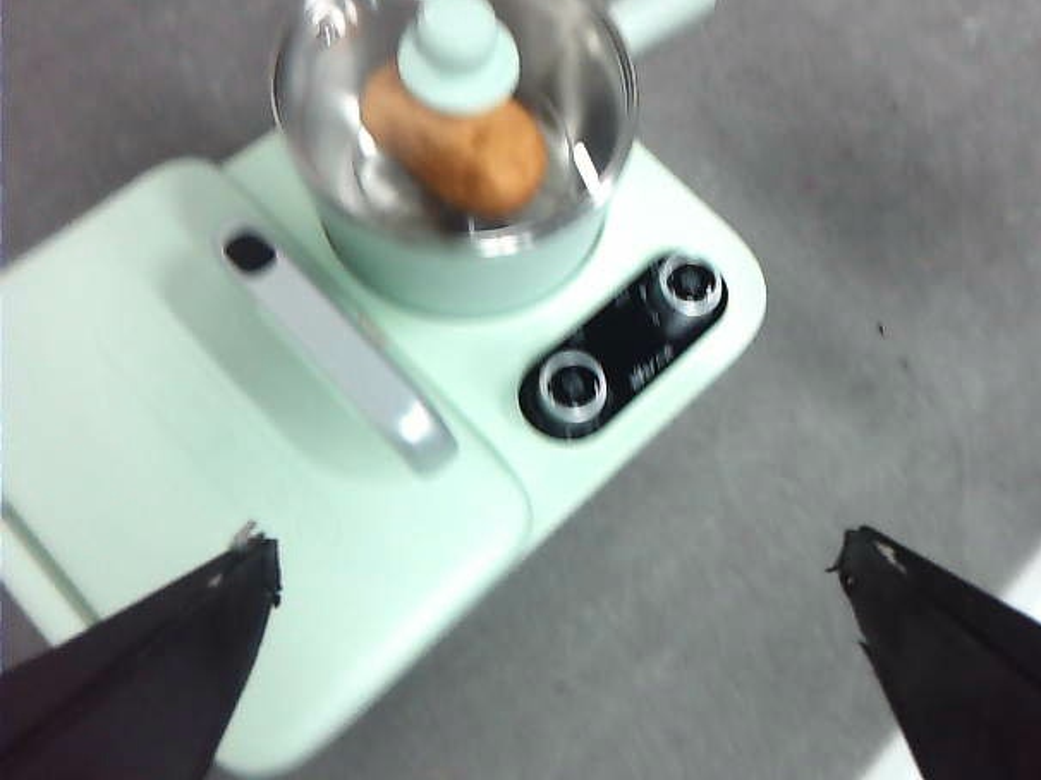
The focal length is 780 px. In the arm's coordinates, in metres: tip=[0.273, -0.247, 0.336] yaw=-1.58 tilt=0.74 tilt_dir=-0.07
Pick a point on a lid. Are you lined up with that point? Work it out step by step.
Lid: at (344, 42)
Going straight down, the gripper lands at: (534, 646)
Gap right in the image ≈ -0.088 m
Gap up in the image ≈ 0.244 m
Image right, in the arm's axes = (cos(yaw), sin(yaw)) = (cos(-1.58), sin(-1.58)) = (-0.009, -1.000)
Image up, in the arm's axes = (-sin(yaw), cos(yaw)) = (1.000, -0.009)
Move = gap right × image right + gap up × image up = -0.088 × (-0.009, -1.000) + 0.244 × (1.000, -0.009) = (0.245, 0.086) m
Target = tip + move = (0.273, -0.247) + (0.245, 0.086) = (0.518, -0.161) m
Length of the move = √(0.245² + 0.086²) = 0.260 m
Lined up (within 0.02 m)? 0.260 ≥ 0.02, so no
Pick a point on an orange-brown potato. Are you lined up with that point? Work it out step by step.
Orange-brown potato: at (464, 148)
Going straight down, the gripper lands at: (534, 646)
Gap right in the image ≈ -0.035 m
Gap up in the image ≈ 0.196 m
Image right, in the arm's axes = (cos(yaw), sin(yaw)) = (cos(-1.58), sin(-1.58)) = (-0.009, -1.000)
Image up, in the arm's axes = (-sin(yaw), cos(yaw)) = (1.000, -0.009)
Move = gap right × image right + gap up × image up = -0.035 × (-0.009, -1.000) + 0.196 × (1.000, -0.009) = (0.196, 0.033) m
Target = tip + move = (0.273, -0.247) + (0.196, 0.033) = (0.469, -0.214) m
Length of the move = √(0.196² + 0.033²) = 0.199 m
Lined up (within 0.02 m)? 0.199 ≥ 0.02, so no
